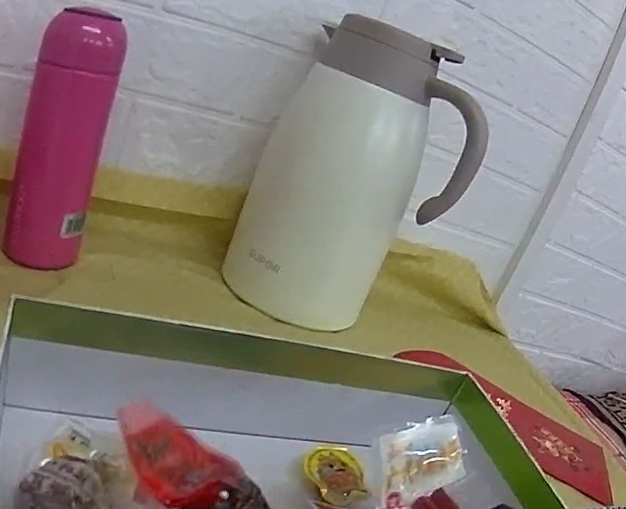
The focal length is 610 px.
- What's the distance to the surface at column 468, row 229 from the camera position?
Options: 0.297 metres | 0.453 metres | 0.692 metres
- 0.692 metres
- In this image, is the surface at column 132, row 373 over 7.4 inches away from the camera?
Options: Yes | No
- Yes
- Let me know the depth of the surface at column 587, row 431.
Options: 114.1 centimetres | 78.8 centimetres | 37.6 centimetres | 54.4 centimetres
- 54.4 centimetres
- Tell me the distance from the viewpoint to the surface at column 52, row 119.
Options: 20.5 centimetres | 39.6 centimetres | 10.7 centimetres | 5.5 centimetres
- 39.6 centimetres
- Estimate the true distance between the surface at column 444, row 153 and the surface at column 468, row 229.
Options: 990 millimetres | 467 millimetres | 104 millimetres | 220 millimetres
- 104 millimetres
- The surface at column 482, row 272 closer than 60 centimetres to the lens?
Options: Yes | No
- No
